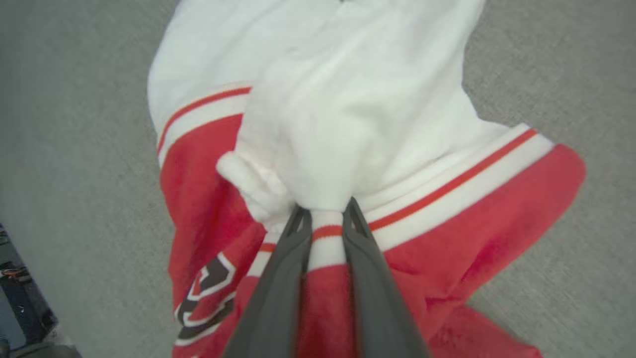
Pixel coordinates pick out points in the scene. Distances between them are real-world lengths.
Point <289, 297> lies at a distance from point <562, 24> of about 20 cm.
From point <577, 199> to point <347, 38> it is 13 cm.
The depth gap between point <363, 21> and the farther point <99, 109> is 6 cm.
